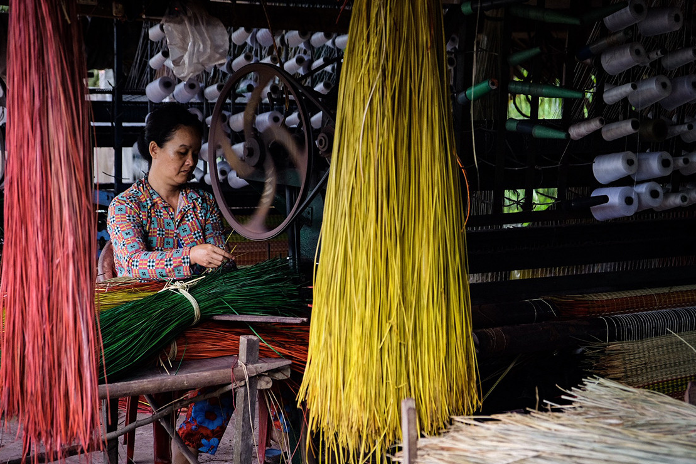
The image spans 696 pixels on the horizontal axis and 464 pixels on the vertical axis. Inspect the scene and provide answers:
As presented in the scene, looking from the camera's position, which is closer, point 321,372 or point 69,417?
point 69,417

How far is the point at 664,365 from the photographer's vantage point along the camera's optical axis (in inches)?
90.4

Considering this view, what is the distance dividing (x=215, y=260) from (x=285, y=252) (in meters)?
2.66

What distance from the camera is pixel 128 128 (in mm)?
4974

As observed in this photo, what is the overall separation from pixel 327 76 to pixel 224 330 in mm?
3015

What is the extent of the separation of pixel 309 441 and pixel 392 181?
2.63 feet

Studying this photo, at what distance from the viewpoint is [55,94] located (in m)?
1.30

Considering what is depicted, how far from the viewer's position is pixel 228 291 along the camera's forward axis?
7.12ft

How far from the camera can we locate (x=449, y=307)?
159 centimetres

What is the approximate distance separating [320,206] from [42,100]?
121 cm

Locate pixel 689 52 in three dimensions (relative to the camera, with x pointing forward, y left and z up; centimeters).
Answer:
(239, -118, 62)

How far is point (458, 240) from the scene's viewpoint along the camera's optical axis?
162 cm

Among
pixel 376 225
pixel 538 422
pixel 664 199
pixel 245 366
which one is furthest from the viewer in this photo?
pixel 664 199

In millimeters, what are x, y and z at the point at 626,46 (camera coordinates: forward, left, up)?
(2222, -892, 596)

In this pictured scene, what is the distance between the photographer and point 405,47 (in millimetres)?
1535

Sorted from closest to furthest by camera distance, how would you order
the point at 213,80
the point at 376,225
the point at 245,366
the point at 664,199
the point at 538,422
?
the point at 538,422 → the point at 376,225 → the point at 245,366 → the point at 664,199 → the point at 213,80

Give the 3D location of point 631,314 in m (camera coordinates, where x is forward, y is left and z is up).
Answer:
(2.28, -0.93, -0.27)

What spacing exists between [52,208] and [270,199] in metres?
1.01

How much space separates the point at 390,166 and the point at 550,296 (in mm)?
1137

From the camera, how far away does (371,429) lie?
1.55m

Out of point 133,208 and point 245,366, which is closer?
point 245,366

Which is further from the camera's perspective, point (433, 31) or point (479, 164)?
point (479, 164)

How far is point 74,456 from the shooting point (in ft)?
11.4
